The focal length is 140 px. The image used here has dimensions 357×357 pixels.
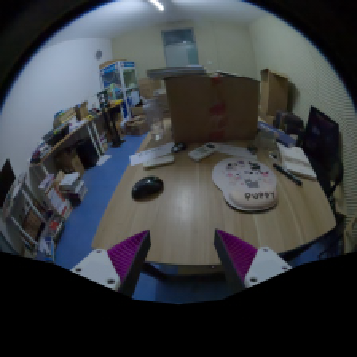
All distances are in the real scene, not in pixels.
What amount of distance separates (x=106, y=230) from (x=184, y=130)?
0.493 meters

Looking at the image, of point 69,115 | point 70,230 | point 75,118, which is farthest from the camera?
point 75,118

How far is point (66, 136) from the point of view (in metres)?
1.458

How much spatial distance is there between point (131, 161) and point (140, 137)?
2226 mm

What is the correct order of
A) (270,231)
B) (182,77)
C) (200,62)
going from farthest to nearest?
1. (200,62)
2. (182,77)
3. (270,231)

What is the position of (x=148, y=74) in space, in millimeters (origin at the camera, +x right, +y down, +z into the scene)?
(-127, -445, 463)

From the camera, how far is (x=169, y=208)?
37.2cm

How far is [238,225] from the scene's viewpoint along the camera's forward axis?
30.1cm

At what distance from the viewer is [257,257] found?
8.2cm

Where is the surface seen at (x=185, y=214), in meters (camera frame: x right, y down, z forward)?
(0.018, 0.093, 0.351)

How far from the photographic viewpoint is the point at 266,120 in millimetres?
1778

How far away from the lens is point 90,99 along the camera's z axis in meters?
2.256

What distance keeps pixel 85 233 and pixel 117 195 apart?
1114 millimetres

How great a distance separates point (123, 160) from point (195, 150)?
1.774 meters

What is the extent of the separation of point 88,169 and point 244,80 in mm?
2417

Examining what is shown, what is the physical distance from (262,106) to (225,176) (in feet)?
7.654

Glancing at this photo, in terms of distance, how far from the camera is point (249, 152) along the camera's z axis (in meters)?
0.532

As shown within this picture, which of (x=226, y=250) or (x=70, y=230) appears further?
(x=70, y=230)

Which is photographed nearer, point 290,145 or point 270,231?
point 270,231

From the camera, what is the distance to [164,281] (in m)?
0.791

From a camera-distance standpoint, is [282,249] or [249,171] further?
[249,171]

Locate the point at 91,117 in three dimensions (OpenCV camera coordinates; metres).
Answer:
(-1.513, -1.059, 1.896)

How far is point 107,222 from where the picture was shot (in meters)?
0.352
